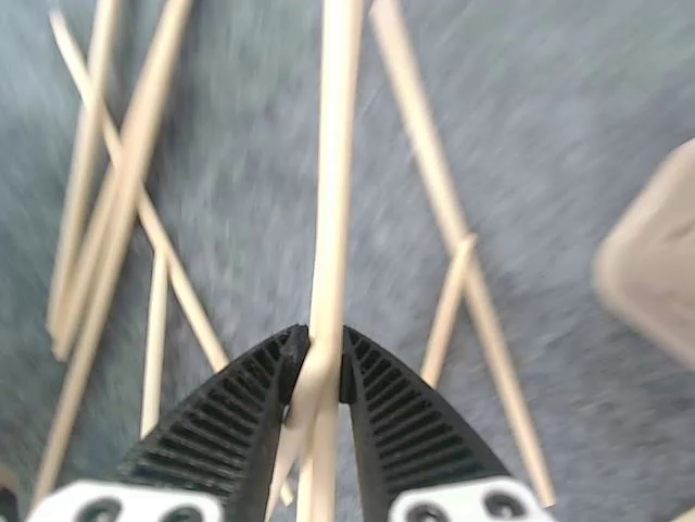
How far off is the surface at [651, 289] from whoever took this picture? approx. 18.5 cm
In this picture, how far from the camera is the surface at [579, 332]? approx. 19.0 cm
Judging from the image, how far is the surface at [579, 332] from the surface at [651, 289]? approx. 3.0 cm
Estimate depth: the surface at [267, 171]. approx. 18.9 cm
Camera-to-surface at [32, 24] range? approx. 18.7 cm
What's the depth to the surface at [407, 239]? approx. 19.0 cm
